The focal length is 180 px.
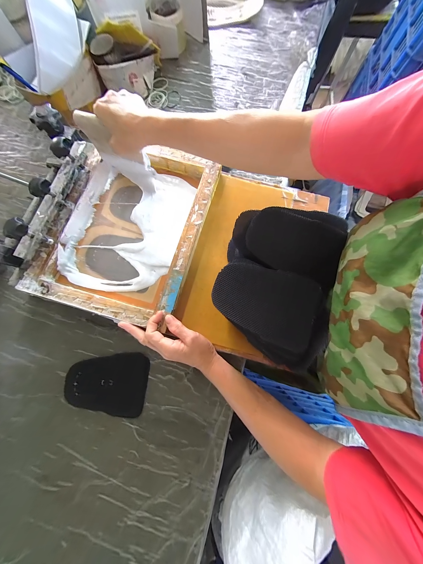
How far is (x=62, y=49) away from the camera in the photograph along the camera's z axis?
1.366 feet

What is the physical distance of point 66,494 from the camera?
31.7 centimetres

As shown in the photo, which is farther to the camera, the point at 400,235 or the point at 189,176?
the point at 189,176

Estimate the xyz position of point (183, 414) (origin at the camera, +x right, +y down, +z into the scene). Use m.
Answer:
(-0.051, 0.244, 0.341)

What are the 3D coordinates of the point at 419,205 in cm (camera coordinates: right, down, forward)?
(18.8, -6.9, 16.6)

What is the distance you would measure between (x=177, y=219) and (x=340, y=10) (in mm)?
825

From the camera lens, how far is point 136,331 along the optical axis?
0.304 meters

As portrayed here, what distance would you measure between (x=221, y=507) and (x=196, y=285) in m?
0.426

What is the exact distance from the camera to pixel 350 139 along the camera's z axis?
192mm

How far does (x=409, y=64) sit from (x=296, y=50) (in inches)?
14.51

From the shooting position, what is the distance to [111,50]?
0.444 m

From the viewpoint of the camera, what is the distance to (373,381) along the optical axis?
165 mm

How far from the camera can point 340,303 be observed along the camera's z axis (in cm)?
21.7

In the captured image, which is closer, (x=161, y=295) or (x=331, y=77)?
(x=161, y=295)

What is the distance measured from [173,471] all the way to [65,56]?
898 mm

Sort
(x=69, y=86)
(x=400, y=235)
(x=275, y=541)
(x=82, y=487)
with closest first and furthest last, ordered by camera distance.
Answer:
(x=400, y=235) → (x=275, y=541) → (x=82, y=487) → (x=69, y=86)

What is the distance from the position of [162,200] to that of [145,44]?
1.469 ft

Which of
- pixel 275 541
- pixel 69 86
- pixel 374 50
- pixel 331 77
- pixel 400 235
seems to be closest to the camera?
pixel 400 235

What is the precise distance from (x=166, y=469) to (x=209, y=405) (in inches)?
4.95

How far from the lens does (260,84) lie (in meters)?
0.521

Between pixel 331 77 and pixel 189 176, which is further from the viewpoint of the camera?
pixel 331 77

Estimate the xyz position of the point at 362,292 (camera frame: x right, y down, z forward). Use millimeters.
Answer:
(155, 11, 189)

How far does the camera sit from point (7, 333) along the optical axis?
1.267ft
